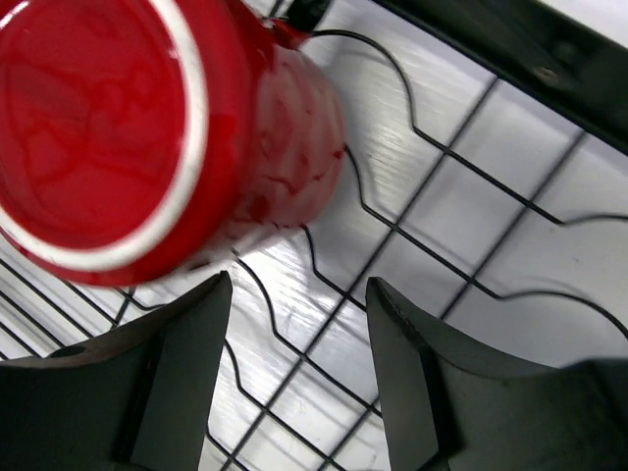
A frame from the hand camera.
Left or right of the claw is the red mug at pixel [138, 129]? Left.
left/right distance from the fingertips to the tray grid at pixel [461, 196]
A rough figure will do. Right: 3 inches.
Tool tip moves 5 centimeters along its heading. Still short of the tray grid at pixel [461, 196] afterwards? No.
